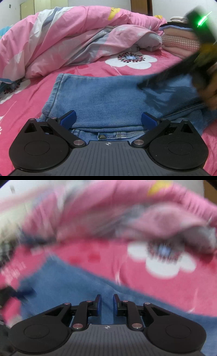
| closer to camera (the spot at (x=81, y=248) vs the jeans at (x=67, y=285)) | the jeans at (x=67, y=285) |
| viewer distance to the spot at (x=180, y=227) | 24 centimeters |
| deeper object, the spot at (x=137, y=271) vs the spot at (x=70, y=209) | the spot at (x=70, y=209) |
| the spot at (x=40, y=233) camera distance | 38 centimeters |
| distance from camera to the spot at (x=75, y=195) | 27 centimeters |
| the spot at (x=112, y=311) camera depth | 13 centimeters |
